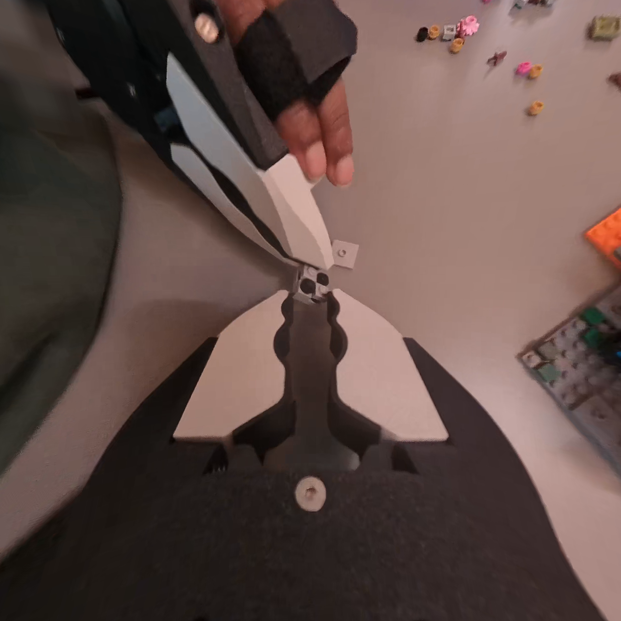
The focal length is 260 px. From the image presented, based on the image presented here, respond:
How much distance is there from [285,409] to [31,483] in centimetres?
18.6

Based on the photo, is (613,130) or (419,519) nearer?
(419,519)

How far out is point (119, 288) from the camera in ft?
0.565

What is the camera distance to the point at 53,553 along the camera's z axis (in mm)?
122

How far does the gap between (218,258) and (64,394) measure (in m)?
0.124

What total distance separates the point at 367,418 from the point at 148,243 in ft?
0.600

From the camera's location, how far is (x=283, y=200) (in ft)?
0.324

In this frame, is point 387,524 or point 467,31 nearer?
point 387,524

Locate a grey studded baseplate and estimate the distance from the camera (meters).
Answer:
(571, 356), 0.138 meters

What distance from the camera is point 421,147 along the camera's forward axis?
17.7cm

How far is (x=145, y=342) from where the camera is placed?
6.42 inches

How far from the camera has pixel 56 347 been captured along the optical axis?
15.2 cm

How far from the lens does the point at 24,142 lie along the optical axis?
13.8 cm

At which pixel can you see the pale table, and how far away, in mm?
[470,201], 166 mm

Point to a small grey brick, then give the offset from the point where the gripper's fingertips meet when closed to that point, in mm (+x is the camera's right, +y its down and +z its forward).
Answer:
(310, 284), offset (0, -5, -13)

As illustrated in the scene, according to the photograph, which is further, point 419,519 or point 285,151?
point 285,151

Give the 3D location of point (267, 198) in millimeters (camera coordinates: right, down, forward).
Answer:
(-16, -43, 100)

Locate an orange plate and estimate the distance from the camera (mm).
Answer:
(606, 235), 151 mm

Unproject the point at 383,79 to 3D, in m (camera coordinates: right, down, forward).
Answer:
(0.054, -0.170, 0.191)

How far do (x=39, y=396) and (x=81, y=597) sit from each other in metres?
0.168

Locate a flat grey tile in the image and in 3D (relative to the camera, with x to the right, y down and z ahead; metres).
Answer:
(343, 255), at (0.021, -0.035, 0.163)

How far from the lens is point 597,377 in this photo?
13.6 cm
